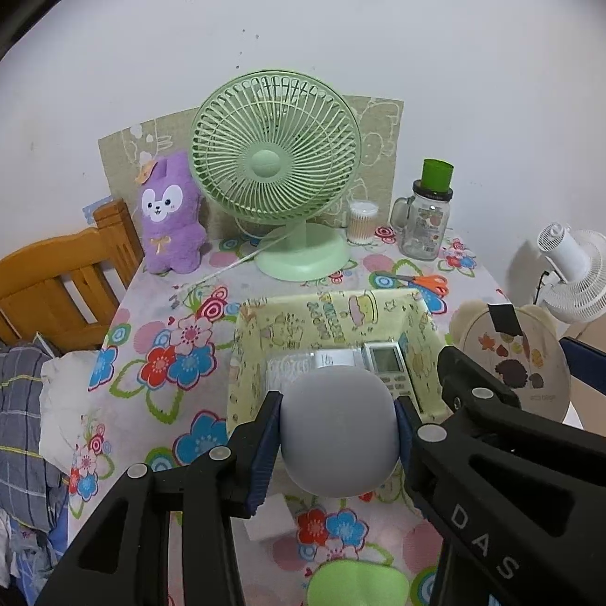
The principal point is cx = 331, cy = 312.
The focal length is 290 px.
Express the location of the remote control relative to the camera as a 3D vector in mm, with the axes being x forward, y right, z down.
(328, 59, 41)
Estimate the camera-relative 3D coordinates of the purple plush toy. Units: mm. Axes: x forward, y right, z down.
(403, -284, -189)
